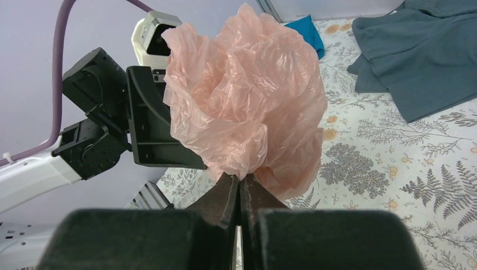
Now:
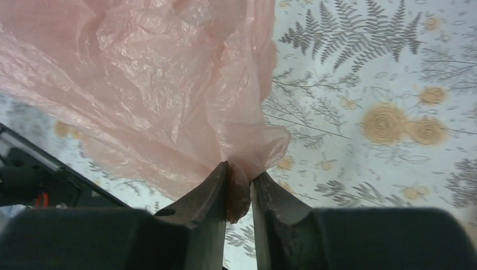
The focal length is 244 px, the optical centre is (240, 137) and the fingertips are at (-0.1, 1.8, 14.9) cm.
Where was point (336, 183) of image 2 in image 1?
out of view
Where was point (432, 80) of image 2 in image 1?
out of view
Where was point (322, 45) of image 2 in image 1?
[444, 201]
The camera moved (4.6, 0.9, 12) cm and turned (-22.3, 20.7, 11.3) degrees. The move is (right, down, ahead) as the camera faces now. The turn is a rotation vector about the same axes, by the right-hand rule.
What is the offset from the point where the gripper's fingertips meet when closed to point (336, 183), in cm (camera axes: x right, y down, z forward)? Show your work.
In image 1: out of view, so can't triangulate
Depth by eye ≈ 27.5 cm
Right of the camera = (x - centre x) * depth / focal length = (336 - 240) * 27.5 / 244 = 10.8 cm
Down from the camera = (y - centre y) * depth / focal length = (183 - 137) * 27.5 / 244 = 5.2 cm
Offset = (right, down, depth) - fingertips = (10.8, 5.2, 27.5) - (-0.1, 1.8, 14.9) = (10.9, 3.4, 12.6) cm
Is that point where the fingertips would close? no
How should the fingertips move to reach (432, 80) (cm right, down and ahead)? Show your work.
In image 1: out of view, so can't triangulate
Depth by eye ≈ 25.7 cm
Right of the camera ≈ 20.5 cm
Down from the camera ≈ -6.2 cm
Offset = (right, down, depth) - fingertips = (20.5, -6.2, 25.7) - (-0.1, 1.8, 14.9) = (20.6, -8.0, 10.8) cm
Is that point where the fingertips would close? no
